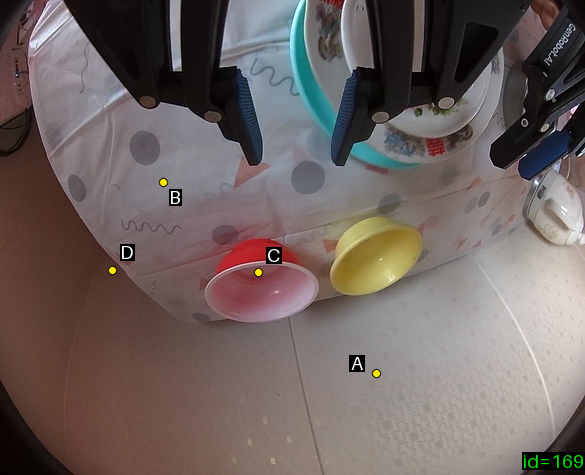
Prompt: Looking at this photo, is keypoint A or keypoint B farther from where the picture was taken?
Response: Keypoint A is the more distant one.

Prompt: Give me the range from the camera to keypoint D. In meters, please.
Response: Estimated at 0.55 meters.

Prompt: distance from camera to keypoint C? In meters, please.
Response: Approximately 0.27 meters.

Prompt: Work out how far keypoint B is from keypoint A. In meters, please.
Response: They're about 0.37 meters apart.

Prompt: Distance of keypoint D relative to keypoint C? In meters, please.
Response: 0.65 meters

